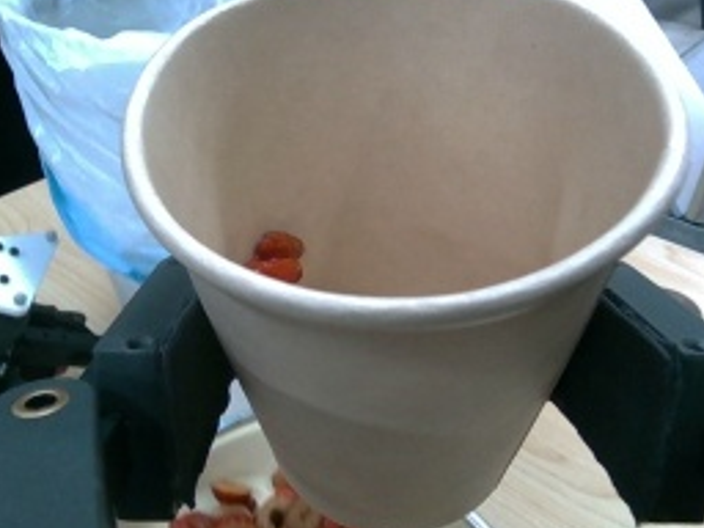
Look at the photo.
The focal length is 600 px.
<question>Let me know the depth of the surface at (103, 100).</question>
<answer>20.6 cm</answer>
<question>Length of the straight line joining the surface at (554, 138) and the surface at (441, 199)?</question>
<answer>2.7 cm</answer>
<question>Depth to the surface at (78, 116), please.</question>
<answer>22.4 cm</answer>
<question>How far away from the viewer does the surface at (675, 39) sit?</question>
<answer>287.2 cm</answer>
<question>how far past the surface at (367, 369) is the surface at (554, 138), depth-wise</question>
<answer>2.9 cm</answer>
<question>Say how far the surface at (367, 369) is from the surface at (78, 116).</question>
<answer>20.9 cm</answer>
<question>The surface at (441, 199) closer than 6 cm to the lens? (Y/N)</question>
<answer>N</answer>
